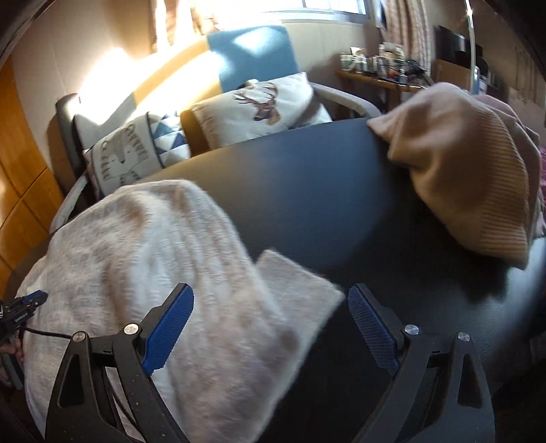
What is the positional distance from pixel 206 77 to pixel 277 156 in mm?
675

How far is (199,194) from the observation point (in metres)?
0.29

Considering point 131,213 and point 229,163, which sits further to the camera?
point 229,163

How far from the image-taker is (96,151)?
24.98 inches

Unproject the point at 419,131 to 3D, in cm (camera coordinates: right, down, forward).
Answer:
(20.2, -12.9, 20.6)

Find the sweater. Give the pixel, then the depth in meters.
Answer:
[143,259], 0.192 meters

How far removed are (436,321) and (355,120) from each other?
459 millimetres

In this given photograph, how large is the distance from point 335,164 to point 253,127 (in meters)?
0.49

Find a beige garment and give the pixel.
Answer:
[471, 177]

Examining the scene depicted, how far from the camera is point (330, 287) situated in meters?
0.17

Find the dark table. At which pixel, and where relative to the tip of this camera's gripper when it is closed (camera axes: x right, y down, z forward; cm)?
(307, 177), offset (5.6, -11.0, 17.3)

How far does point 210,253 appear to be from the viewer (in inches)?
8.08

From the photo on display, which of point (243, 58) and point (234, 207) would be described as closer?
point (234, 207)

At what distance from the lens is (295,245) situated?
0.736 ft

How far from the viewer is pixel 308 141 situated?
1.247 feet

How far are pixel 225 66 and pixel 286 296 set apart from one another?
0.93m

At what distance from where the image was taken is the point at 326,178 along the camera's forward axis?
0.962 feet

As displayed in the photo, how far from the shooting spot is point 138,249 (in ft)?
0.65

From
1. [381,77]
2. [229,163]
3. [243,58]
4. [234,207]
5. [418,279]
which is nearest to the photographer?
[418,279]

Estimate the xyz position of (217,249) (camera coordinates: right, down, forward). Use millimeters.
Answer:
(-52, 23, 208)
